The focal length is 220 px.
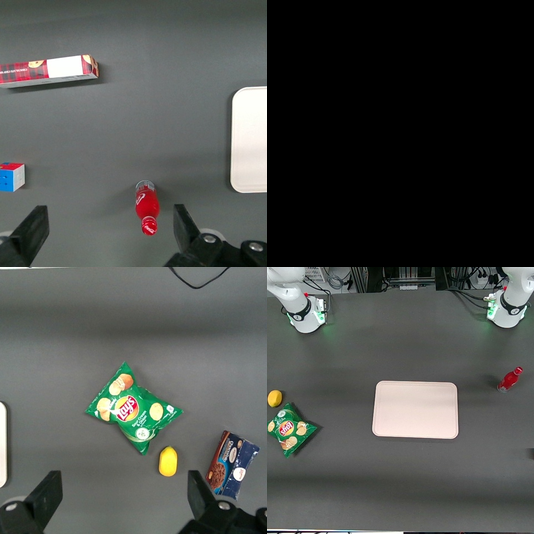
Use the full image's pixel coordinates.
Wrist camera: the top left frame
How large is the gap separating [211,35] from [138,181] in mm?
397

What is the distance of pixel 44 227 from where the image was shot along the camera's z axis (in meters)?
0.14

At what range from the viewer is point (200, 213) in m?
0.57

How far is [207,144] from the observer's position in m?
0.55

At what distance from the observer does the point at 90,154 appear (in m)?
0.55

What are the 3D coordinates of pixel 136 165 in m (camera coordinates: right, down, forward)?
(0.007, 0.083, 0.556)

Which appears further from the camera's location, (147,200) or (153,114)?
(153,114)

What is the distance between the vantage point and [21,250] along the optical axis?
0.358 ft

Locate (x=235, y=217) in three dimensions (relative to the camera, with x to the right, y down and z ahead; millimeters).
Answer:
(269, 223, 574)

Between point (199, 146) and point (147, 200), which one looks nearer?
point (147, 200)

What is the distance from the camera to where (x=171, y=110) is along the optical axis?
540 millimetres

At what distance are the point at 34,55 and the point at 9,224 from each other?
454mm

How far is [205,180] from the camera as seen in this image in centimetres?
56.2

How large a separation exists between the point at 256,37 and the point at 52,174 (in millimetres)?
604

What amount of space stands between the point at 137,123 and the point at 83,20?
0.913 feet

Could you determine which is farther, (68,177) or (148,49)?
(68,177)

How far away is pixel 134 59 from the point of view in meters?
0.52
